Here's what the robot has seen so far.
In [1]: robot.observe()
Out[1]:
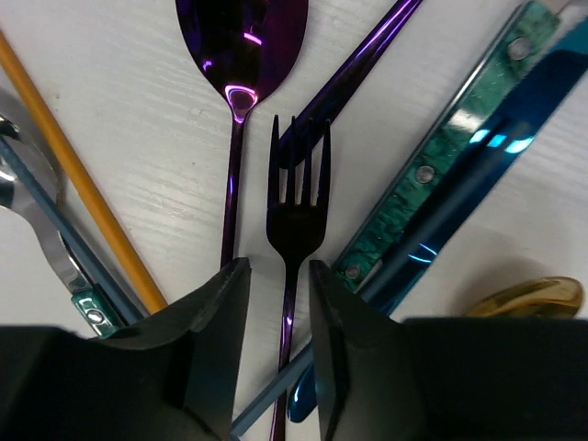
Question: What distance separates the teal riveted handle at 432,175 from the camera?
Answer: 12.5 cm

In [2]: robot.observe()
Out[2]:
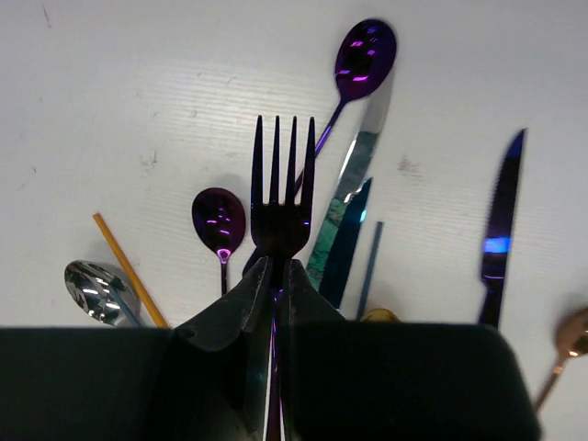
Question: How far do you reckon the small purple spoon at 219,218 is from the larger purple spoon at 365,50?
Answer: 15.1 cm

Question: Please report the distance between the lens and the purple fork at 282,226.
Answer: 13.6 cm

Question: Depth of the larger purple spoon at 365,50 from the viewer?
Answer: 24.2 cm

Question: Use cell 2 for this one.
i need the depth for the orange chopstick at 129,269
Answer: 27.7 cm

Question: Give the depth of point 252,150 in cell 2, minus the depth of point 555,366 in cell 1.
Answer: 23.8 cm

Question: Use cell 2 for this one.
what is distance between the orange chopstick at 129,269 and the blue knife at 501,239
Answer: 28.5 cm

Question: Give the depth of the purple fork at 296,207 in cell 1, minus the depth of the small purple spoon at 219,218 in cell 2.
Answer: -11.3 cm

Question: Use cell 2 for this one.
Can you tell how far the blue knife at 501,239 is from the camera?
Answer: 26.8 cm

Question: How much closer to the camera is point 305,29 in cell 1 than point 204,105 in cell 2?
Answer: 15.2 cm

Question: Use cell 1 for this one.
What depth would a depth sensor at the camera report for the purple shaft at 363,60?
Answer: 11.6 cm

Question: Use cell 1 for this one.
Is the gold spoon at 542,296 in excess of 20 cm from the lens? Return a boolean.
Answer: false

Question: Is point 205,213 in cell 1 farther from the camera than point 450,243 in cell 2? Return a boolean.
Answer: false

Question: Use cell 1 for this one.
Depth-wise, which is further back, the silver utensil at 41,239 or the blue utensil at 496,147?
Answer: the silver utensil

